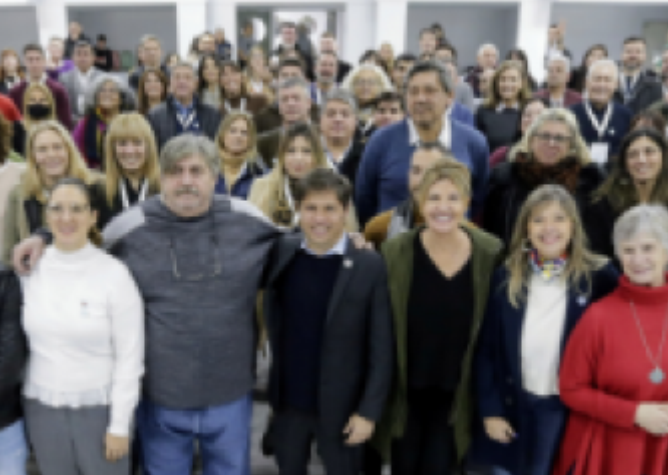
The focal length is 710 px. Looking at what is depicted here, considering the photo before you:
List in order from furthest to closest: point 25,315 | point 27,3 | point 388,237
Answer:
1. point 27,3
2. point 388,237
3. point 25,315

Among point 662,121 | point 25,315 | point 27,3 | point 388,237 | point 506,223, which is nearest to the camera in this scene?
point 25,315

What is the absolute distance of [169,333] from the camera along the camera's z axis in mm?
2489

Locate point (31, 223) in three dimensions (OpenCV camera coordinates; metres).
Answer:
(-1.40, -0.06, 3.22)

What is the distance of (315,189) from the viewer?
8.16 ft

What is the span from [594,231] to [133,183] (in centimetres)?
211

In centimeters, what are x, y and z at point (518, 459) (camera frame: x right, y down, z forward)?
(67, 82, 258)

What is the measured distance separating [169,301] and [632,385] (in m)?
1.56

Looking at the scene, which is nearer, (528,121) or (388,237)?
(388,237)

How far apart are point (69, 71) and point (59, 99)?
1.54 meters

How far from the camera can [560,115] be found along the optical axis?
3.22m

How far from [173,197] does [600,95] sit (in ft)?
11.8

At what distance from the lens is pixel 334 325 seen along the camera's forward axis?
8.19 ft

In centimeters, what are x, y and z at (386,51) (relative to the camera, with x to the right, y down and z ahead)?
(57, -210, 870)

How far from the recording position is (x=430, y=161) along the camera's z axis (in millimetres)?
2998

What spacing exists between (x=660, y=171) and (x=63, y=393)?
253 centimetres

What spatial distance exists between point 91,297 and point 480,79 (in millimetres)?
5987

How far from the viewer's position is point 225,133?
12.8 feet

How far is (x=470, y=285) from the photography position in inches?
101

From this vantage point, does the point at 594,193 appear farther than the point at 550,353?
Yes

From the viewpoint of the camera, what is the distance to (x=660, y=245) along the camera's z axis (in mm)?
2291

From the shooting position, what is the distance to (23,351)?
7.70 ft

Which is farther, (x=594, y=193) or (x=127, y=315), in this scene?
(x=594, y=193)
